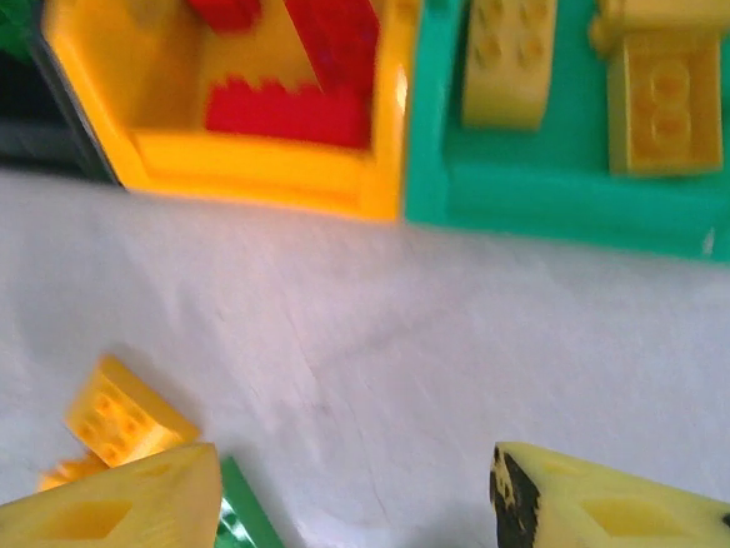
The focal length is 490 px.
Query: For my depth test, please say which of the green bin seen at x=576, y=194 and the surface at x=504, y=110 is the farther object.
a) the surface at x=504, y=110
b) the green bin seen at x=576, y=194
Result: a
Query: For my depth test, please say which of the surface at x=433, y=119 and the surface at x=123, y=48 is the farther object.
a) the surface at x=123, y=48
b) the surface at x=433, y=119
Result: a
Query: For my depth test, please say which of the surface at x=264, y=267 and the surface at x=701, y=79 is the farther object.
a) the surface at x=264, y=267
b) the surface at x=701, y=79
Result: a
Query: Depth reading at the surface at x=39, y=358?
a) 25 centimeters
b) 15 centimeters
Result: a
